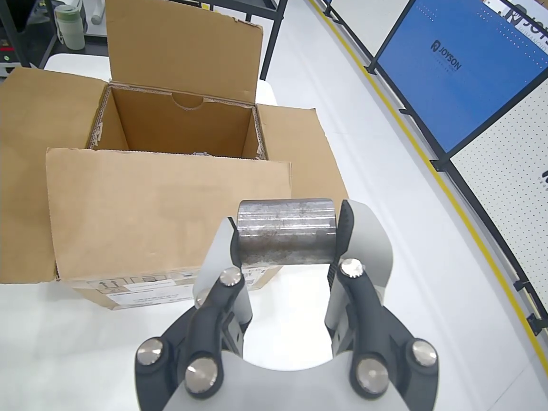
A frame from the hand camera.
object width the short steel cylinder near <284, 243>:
1.3 inches
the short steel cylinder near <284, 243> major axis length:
2.0 inches
